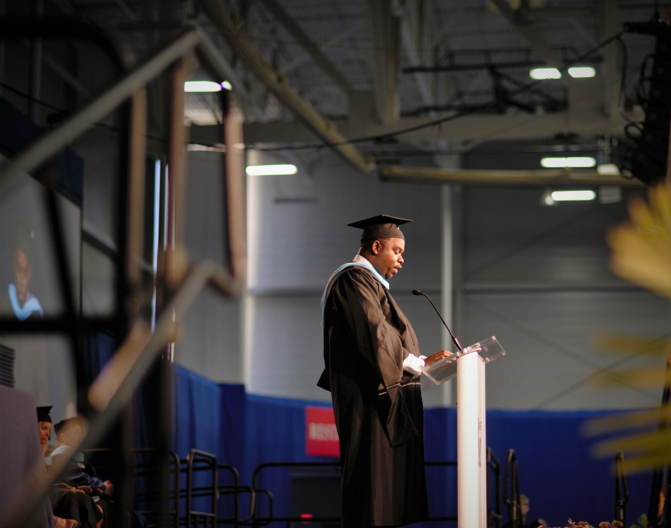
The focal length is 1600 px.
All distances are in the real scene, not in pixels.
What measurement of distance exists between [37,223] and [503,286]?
1861cm

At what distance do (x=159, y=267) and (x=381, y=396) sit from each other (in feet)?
12.2

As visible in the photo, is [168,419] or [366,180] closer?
[168,419]

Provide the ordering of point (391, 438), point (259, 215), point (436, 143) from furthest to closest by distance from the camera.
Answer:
1. point (259, 215)
2. point (436, 143)
3. point (391, 438)

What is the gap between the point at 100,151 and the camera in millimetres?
22609

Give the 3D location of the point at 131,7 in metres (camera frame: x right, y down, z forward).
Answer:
(-2.94, -3.70, 23.00)

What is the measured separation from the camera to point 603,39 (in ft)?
62.4

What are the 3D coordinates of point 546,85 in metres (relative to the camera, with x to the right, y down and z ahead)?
(3.76, -3.19, 28.45)

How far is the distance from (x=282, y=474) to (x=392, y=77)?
519cm

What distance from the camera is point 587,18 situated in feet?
81.1

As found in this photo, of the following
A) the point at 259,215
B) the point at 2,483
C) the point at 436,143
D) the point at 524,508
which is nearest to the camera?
the point at 2,483

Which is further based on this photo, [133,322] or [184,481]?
[184,481]

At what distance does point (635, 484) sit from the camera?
742 inches

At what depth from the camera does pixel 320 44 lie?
2047cm

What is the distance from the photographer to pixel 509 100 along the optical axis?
914 inches

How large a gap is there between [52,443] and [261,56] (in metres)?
6.83

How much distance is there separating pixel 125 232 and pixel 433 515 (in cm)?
1729

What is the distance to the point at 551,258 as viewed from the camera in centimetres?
2889

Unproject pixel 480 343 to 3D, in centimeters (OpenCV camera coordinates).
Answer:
(53, 29, 581)

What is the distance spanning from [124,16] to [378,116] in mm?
4095

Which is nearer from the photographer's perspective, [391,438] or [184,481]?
[391,438]

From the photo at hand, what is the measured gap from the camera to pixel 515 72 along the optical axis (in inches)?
1099

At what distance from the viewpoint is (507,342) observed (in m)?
28.5
